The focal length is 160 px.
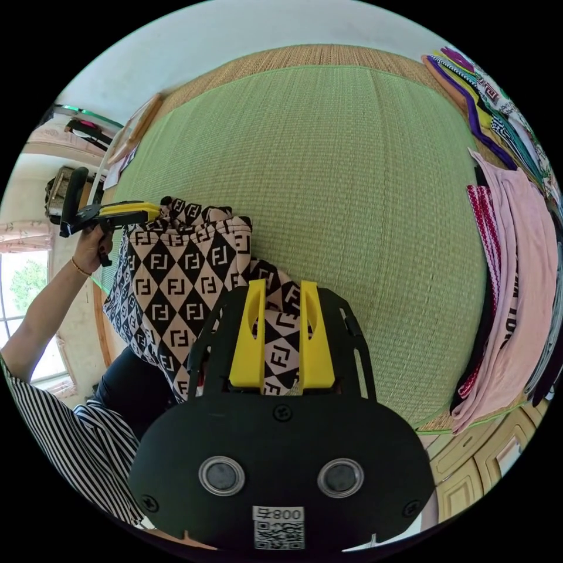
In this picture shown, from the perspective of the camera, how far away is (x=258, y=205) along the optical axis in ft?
0.63

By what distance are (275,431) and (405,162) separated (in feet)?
0.85

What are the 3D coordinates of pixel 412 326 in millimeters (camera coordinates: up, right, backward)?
(-43, 139, -141)

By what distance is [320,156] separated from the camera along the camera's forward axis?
16.5 cm

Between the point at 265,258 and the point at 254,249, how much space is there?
0.02 metres

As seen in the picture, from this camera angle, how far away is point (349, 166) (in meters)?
0.15

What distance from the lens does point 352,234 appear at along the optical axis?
15.9 cm

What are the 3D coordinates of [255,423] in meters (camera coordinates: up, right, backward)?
(-0.043, -0.009, -0.041)

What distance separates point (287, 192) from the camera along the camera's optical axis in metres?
0.18

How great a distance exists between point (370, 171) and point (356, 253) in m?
0.10

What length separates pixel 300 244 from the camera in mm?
178

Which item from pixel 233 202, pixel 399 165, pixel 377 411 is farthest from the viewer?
pixel 233 202

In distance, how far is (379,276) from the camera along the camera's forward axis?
0.496 feet

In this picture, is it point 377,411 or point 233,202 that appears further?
point 233,202

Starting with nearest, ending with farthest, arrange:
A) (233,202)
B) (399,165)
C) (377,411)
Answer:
(377,411), (399,165), (233,202)

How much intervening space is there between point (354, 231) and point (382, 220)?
0.03 metres

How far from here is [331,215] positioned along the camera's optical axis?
16.6 cm

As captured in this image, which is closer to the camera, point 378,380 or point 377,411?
point 377,411

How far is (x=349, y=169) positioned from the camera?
0.15 meters

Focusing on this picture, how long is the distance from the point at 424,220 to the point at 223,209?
23.8 centimetres

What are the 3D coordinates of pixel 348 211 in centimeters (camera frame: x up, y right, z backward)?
(8.1, 7.0, -15.9)

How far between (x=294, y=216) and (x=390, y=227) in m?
0.11
